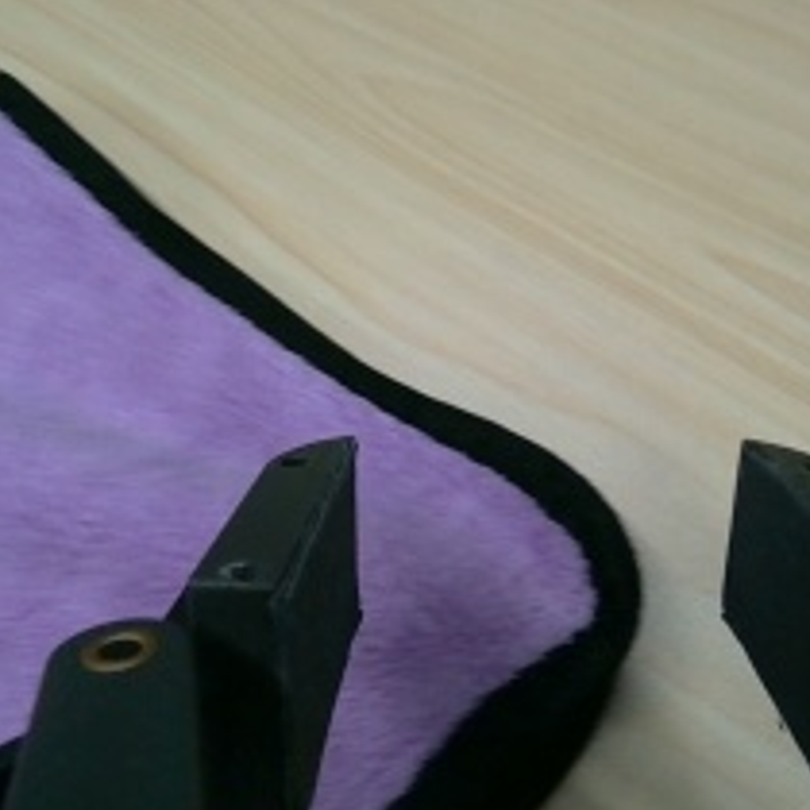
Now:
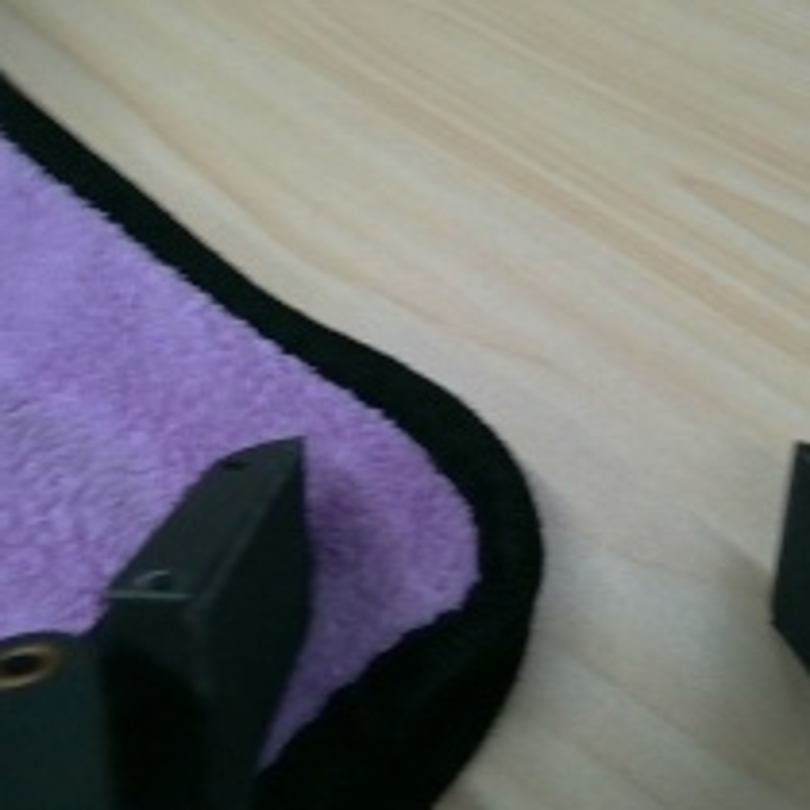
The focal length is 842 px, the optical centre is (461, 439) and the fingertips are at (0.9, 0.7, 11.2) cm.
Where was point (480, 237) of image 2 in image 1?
[546, 312]
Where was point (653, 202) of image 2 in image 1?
[691, 277]
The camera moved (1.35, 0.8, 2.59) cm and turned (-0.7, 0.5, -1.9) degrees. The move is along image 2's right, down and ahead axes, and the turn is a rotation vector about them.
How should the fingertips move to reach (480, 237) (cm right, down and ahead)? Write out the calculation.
Same point in image 1: (546, 312)
Lens distortion: small
Without the rotation = (546, 312) rotated by (0.7, -0.5, 1.9) degrees = (543, 304)
Parallax in y = 304 - 237 = 67 px
Pixels from centre = 304 - 439 = -135 px
Depth = (focal length * move down - pixels from centre * move ahead) / parallax = (842 * 0.8 - (-135) * 2.59) / 67 = (673.6 - (-349.65)) / 67 = 1023.25 / 67 = 15.3 cm
Right of the camera = (x - centre x) * depth / focal length = (480 - 461) * 15.3 / 842 = 0.3 cm
Down from the camera = (y - centre y) * depth / focal length = (237 - 439) * 15.3 / 842 = -3.7 cm
From the fingertips = (right, down, depth) - fingertips = (0.3, -3.7, 15.3) - (0.9, 0.7, 11.2) = (-0.6, -4.4, 4.1) cm
Between the fingers? no
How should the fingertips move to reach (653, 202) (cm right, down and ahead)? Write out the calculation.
Same point in image 1: (691, 277)
Lens distortion: small
Without the rotation = (691, 277) rotated by (0.7, -0.5, 1.9) degrees = (689, 274)
Parallax in y = 274 - 202 = 72 px
Pixels from centre = 274 - 439 = -165 px
Depth = (focal length * move down - pixels from centre * move ahead) / parallax = (842 * 0.8 - (-165) * 2.59) / 72 = (673.6 - (-427.35)) / 72 = 1100.95 / 72 = 15.3 cm
Right of the camera = (x - centre x) * depth / focal length = (653 - 461) * 15.3 / 842 = 3.5 cm
Down from the camera = (y - centre y) * depth / focal length = (202 - 439) * 15.3 / 842 = -4.3 cm
From the fingertips = (right, down, depth) - fingertips = (3.5, -4.3, 15.3) - (0.9, 0.7, 11.2) = (2.6, -5.0, 4.1) cm
Between the fingers? no
